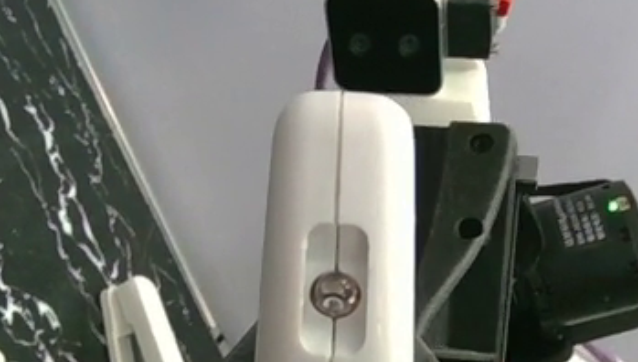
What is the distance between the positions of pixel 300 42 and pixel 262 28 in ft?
0.132

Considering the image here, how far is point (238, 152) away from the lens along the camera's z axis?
0.816 metres

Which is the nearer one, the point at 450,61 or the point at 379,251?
the point at 379,251

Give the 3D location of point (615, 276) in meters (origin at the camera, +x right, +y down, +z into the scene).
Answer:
(0.123, 0.040, 0.322)

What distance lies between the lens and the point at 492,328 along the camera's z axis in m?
0.248

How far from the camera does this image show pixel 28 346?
531 millimetres

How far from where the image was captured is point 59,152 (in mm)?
657

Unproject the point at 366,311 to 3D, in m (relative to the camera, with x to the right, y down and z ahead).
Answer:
(0.005, 0.014, 0.083)

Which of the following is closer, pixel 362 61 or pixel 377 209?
pixel 377 209

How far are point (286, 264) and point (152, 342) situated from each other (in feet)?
1.782

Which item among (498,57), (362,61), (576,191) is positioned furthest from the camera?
(498,57)

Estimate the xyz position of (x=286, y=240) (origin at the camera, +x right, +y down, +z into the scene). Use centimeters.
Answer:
(-0.4, 0.7, 8.8)

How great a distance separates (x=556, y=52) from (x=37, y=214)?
46.9 cm

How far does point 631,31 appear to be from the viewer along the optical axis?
0.708 m

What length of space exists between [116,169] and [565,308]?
0.502m

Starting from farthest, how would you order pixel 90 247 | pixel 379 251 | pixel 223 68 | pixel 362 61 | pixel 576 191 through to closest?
pixel 223 68 > pixel 90 247 > pixel 576 191 > pixel 362 61 > pixel 379 251

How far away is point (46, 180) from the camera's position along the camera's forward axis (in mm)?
627

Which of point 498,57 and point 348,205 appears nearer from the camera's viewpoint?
point 348,205

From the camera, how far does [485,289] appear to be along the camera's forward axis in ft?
0.821

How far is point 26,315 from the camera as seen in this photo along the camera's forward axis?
1.782ft

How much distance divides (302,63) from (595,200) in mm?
484

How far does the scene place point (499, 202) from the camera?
9.98 inches

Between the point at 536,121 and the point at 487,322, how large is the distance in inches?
20.78
